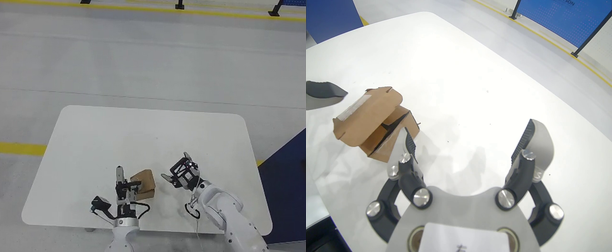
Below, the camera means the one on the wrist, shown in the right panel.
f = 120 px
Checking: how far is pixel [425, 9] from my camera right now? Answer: around 208.8 centimeters
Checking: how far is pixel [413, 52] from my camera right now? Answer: around 36.5 centimeters
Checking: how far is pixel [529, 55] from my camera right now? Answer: around 178.2 centimeters
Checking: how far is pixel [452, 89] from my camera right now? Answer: around 31.7 centimeters
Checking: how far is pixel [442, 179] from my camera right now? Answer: around 20.9 centimeters
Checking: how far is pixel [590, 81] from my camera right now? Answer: around 173.5 centimeters
